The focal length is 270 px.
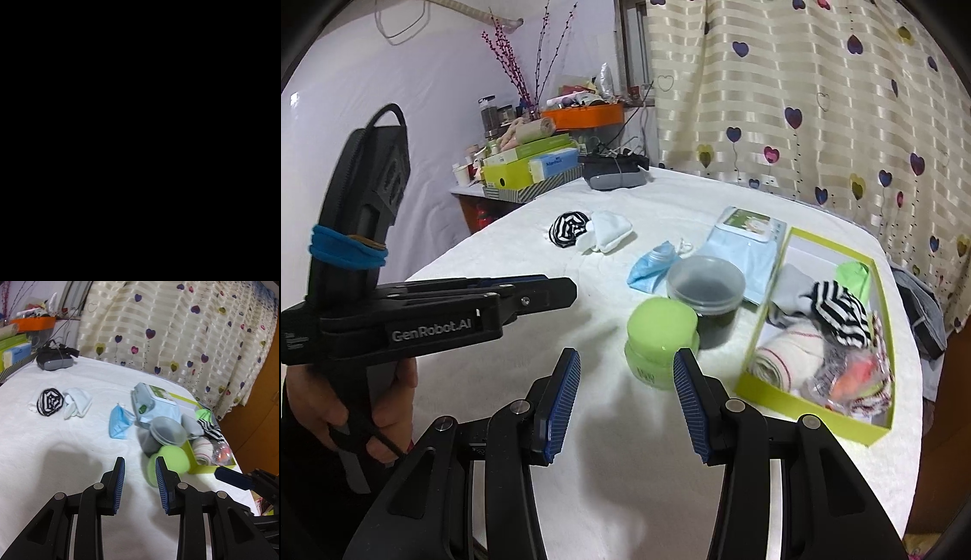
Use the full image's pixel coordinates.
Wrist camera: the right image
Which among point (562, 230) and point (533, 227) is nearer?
point (562, 230)

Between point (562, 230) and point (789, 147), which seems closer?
point (562, 230)

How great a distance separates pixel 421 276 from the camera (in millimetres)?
380

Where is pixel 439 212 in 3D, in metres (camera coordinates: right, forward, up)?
(-0.859, 0.985, 0.357)

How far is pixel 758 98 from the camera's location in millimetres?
518

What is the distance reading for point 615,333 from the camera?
0.844 feet

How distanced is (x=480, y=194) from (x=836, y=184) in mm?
1128

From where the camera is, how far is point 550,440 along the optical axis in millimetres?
65

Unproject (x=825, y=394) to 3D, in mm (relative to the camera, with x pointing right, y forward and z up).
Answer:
(151, 144, -80)

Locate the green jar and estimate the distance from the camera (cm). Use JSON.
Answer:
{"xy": [662, 336], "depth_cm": 17.8}

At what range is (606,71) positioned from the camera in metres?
0.743

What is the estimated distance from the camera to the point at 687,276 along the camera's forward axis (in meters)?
0.229

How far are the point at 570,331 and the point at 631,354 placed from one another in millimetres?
90

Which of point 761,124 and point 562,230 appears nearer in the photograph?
point 562,230

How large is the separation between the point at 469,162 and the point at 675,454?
4.223 ft

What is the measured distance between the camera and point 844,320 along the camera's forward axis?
0.486 feet

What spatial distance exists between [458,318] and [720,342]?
0.691 ft

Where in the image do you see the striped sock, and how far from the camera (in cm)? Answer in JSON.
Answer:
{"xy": [568, 229], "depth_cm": 38.9}

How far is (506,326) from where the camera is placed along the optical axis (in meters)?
0.274

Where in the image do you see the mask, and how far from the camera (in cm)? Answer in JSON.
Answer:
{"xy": [654, 267], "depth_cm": 28.3}
